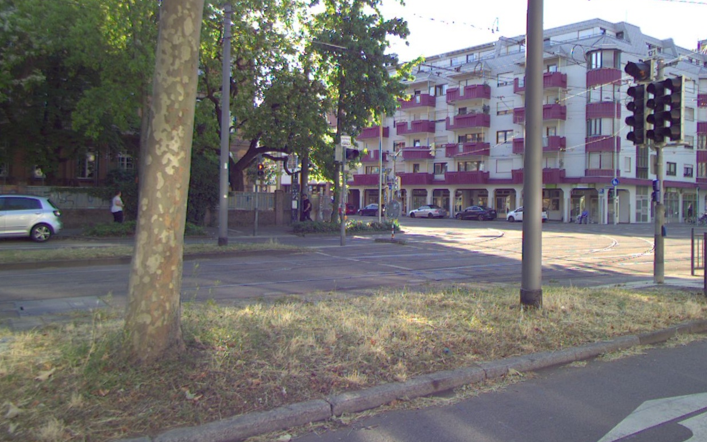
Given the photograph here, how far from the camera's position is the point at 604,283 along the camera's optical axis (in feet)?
31.1

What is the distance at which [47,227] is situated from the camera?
1984 centimetres

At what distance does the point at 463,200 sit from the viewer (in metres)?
64.1

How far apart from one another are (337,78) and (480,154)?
32.8m

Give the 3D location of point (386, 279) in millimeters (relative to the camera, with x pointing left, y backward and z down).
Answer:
(-626, -10794, 1055)

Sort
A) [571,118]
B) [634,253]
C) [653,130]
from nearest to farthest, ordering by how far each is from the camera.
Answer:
[653,130]
[634,253]
[571,118]

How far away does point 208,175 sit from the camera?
91.9 feet

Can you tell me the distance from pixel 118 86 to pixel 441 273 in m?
14.6

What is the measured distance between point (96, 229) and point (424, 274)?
587 inches

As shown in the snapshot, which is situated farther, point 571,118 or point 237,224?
point 571,118

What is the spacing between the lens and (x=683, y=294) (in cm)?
794

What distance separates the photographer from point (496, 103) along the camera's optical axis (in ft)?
182

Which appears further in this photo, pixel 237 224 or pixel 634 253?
pixel 237 224

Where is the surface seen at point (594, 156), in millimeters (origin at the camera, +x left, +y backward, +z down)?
(-20568, -47512, -5292)

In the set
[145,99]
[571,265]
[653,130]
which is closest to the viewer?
[145,99]

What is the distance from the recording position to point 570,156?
49.9 m

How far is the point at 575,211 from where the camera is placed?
4925cm

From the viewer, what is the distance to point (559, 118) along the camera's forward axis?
50.4m

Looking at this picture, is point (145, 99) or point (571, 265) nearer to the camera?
point (145, 99)

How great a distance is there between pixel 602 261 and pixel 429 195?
159 ft

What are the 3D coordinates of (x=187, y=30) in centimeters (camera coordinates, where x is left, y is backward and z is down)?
(125, -425, -138)

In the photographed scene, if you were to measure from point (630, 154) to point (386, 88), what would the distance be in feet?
109

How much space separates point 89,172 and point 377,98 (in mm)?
27046
